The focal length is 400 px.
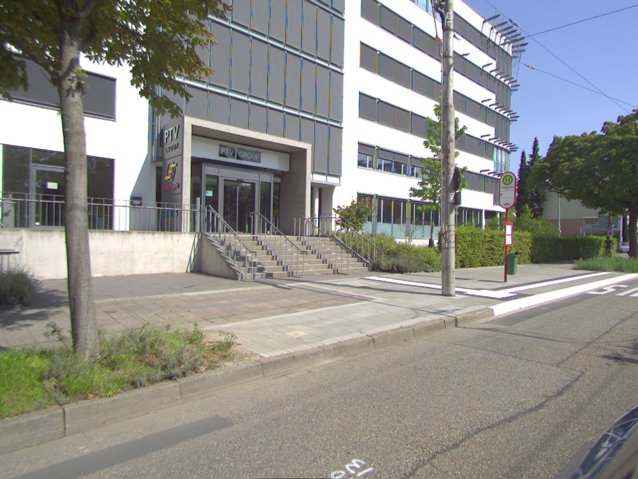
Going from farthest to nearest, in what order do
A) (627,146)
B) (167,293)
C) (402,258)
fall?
(627,146)
(402,258)
(167,293)

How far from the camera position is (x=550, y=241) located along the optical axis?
25541 mm

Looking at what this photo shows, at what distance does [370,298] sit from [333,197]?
15.1m

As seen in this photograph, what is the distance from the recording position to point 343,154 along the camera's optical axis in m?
24.1

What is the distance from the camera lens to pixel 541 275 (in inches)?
598

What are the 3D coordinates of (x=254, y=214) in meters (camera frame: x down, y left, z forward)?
(-1.11, 2.99, 18.12)

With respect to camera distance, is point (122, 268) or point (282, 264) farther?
point (282, 264)

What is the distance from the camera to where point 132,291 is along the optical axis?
28.4ft

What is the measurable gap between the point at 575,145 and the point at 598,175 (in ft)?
10.2

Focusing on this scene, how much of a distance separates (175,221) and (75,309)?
6.18 meters

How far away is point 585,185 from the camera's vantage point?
88.9 ft

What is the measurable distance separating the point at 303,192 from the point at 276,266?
666cm

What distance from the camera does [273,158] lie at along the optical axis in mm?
18743

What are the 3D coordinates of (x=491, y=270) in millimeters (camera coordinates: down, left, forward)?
(1219, -7124, 16796)

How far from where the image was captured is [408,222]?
29.0m

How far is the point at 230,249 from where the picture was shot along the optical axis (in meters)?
12.1

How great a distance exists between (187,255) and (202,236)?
801 millimetres

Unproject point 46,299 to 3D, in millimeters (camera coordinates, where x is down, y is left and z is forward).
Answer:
(1115, 5296, 7436)

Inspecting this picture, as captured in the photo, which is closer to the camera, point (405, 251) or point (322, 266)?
point (322, 266)

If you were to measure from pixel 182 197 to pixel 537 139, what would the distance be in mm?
75458

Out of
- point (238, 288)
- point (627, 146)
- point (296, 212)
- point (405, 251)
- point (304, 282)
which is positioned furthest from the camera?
point (627, 146)

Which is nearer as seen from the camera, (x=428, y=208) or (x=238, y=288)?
(x=238, y=288)

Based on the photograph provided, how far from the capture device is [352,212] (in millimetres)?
19023
